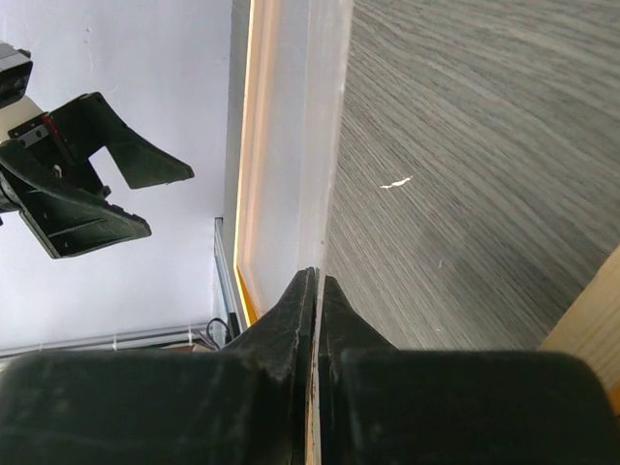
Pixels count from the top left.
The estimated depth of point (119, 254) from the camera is 30 inches.
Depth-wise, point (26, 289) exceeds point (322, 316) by 26 inches.
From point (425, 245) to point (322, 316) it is 3 inches.
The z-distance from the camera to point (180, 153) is 26 inches.
